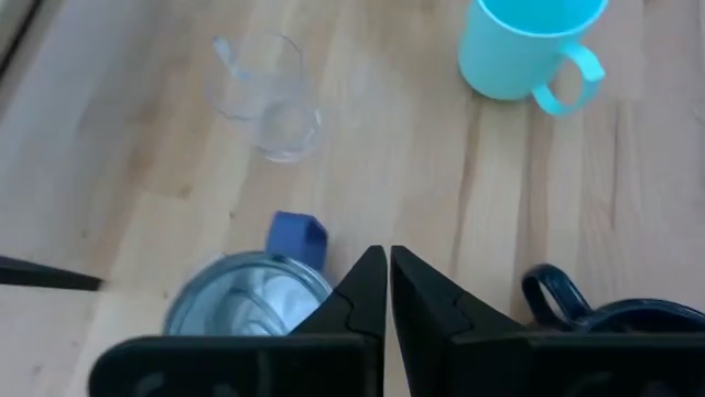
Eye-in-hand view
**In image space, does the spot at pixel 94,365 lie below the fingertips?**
Yes.

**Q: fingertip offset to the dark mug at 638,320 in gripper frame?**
Right by 13.8 centimetres; down by 6.6 centimetres; forward by 5.6 centimetres.

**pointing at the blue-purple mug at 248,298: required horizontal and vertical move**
Left by 6.7 centimetres; down by 5.6 centimetres.

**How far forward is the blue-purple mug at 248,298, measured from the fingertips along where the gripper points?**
6.2 centimetres.

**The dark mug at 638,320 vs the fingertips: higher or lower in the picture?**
Lower.

